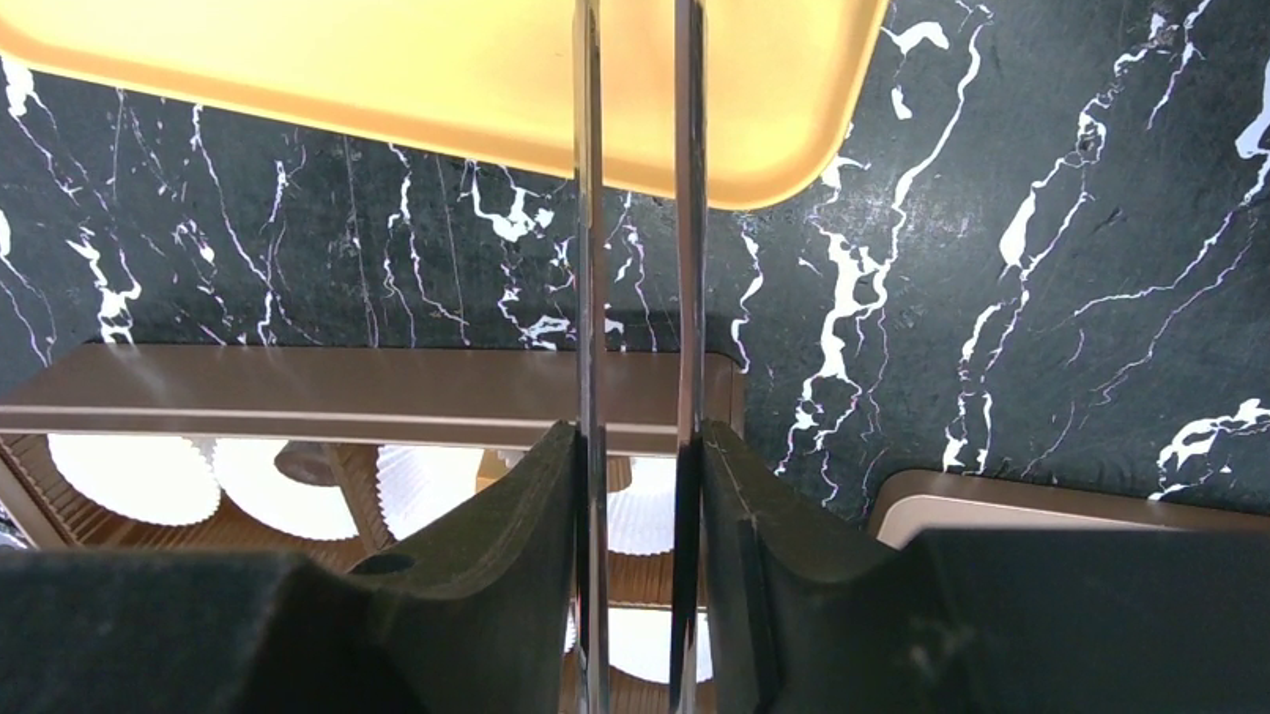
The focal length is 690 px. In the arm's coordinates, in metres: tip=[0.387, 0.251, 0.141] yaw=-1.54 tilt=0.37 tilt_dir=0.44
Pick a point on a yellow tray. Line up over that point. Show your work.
Yellow tray: pixel (404, 51)
Spot straight below the gripper: (690, 229)
Error right in the image ≈ -0.097 m
Error up in the image ≈ 0.061 m
Image right, in the arm's axes = (cos(yaw), sin(yaw)) = (cos(-1.54), sin(-1.54)) = (0.031, -1.000)
Image up, in the arm's axes = (-sin(yaw), cos(yaw)) = (1.000, 0.031)
Move = error right × image right + error up × image up = -0.097 × (0.031, -1.000) + 0.061 × (1.000, 0.031) = (0.058, 0.099) m
Goal = tip + move = (0.387, 0.251) + (0.058, 0.099) = (0.445, 0.350) m
Distance to move = √(0.058² + 0.099²) = 0.115 m
Lined up before moving (within 0.02 m)? 0.115 ≥ 0.02, so no
